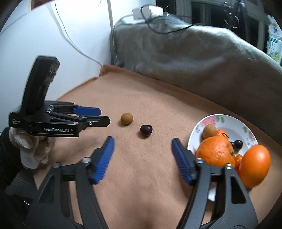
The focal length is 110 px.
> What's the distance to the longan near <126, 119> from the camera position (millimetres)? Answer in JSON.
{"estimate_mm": 223}
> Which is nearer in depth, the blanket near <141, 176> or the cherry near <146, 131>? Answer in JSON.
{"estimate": "blanket"}
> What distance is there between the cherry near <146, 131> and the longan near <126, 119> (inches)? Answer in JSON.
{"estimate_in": 2.0}
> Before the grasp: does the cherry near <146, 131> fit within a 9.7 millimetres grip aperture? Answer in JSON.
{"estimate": false}
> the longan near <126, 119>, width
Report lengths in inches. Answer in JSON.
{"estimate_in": 1.1}
